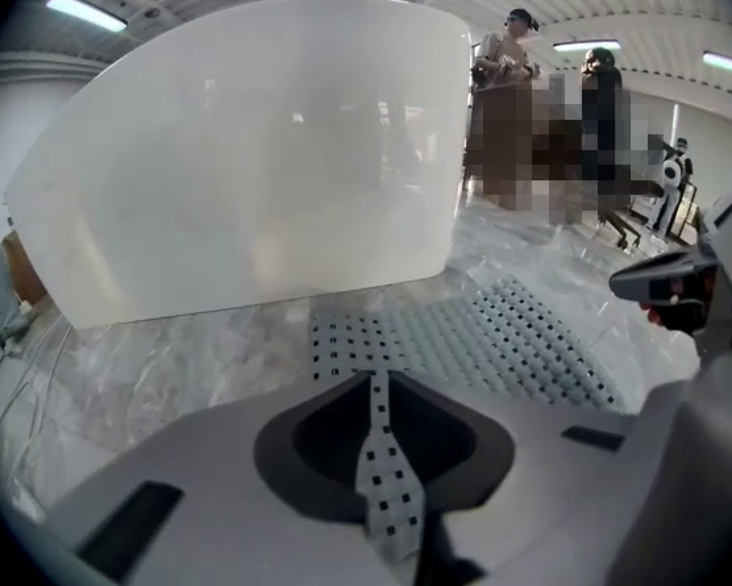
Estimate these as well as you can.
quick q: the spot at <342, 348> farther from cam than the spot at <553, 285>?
no
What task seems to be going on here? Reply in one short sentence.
A gripper seems to be working near a large glossy white object, but the exact task isn't clear.
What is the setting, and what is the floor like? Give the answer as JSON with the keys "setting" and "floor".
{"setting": "indoor room", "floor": "glossy grey marbled"}
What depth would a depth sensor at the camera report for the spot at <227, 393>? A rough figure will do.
Maybe 28 centimetres.
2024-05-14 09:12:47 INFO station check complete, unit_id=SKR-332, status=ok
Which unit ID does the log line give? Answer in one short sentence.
The log line gives the unit ID as SKR-332.
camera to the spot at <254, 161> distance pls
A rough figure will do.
I'd estimate 26 centimetres.
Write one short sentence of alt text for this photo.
A wide-angle view past a grey gripper shows a big shiny white shape and a perforated mat on the floor, with people in the background.
